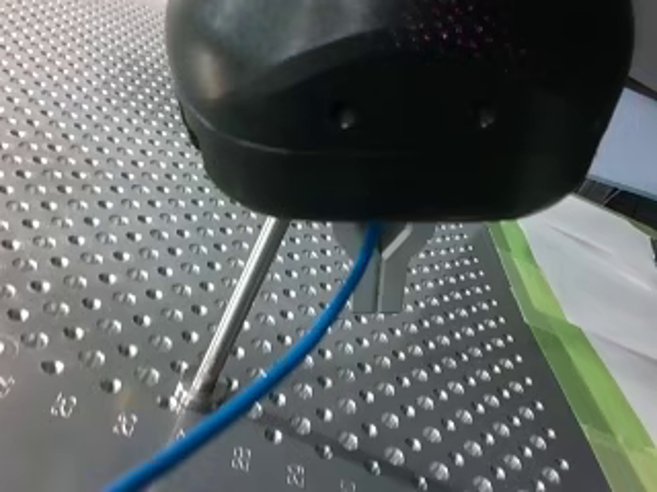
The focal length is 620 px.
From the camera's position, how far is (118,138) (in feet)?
1.268

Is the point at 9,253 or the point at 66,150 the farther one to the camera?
the point at 66,150

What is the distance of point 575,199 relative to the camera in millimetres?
826

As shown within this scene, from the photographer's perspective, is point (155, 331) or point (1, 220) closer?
point (155, 331)

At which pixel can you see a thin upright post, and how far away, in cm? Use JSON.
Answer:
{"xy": [233, 316], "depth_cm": 21.0}

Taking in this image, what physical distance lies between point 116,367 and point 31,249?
2.91 inches

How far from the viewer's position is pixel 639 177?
36.27 inches

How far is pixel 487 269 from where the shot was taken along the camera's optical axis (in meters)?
0.460

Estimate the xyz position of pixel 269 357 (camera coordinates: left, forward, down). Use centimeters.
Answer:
(2.5, 26.4, 4.8)

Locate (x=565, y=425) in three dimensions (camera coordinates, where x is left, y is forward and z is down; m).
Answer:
(-0.122, 0.318, 0.092)

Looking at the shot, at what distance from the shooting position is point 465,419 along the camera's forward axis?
0.950 feet

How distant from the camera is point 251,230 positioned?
358 mm

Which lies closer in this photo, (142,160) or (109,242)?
(109,242)

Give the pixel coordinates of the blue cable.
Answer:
(300, 343)

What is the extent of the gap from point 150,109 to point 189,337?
245 mm

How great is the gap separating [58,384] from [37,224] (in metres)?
0.099

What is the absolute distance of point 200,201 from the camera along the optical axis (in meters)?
0.361

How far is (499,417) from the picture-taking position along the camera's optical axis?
29.8cm

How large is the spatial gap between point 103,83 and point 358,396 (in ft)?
1.035
